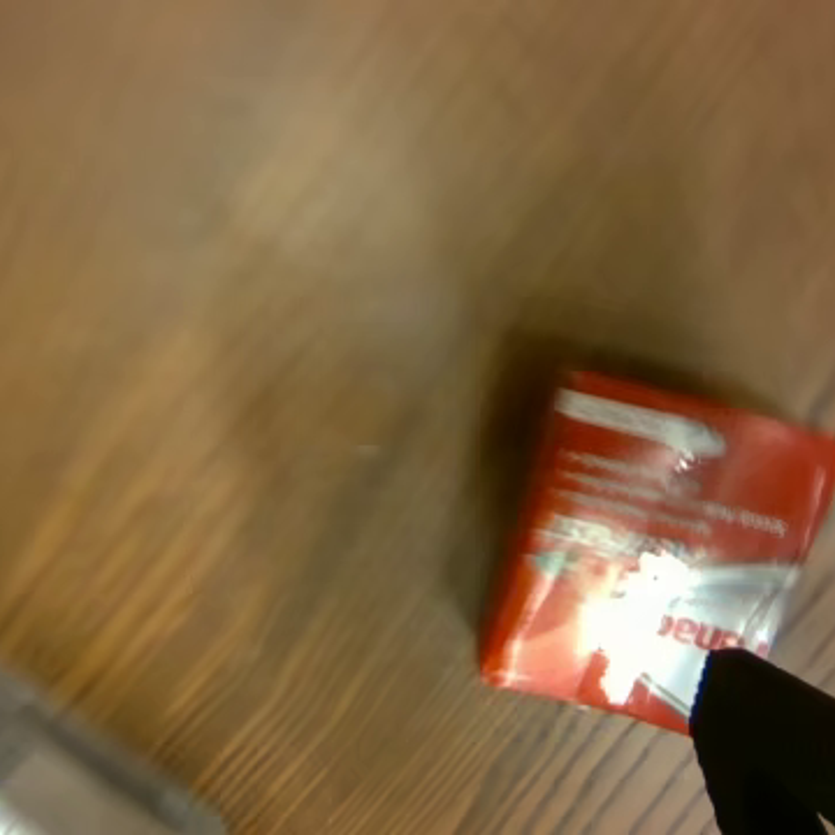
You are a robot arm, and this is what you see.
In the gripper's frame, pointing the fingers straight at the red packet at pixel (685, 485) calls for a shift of 8.9 centimetres to the right and 2.3 centimetres down.
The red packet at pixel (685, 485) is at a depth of 18.7 centimetres.
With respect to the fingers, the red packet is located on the right.
